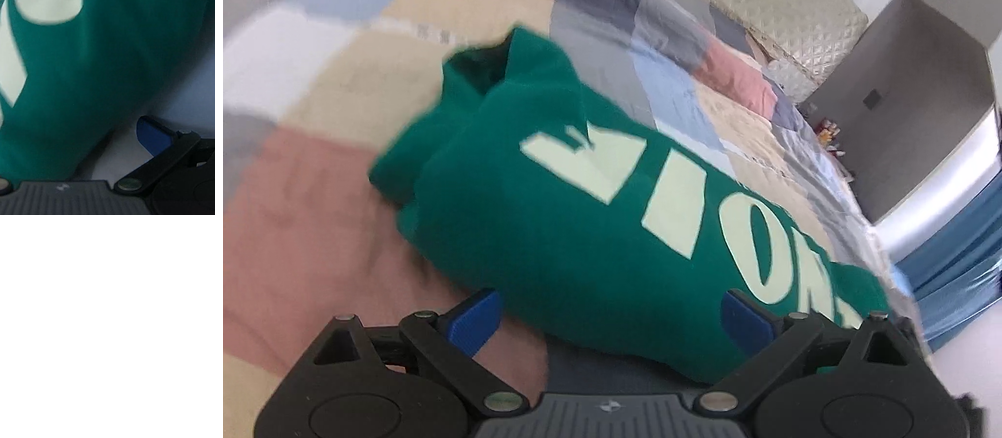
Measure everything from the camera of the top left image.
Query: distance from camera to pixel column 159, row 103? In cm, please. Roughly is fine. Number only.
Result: 16
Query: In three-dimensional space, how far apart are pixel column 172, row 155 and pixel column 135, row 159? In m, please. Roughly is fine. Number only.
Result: 0.10
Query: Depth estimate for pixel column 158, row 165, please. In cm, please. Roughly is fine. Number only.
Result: 7
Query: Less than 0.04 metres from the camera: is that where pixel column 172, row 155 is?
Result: no
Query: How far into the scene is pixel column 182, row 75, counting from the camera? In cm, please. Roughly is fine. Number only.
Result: 14
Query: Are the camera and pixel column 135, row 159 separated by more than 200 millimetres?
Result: no
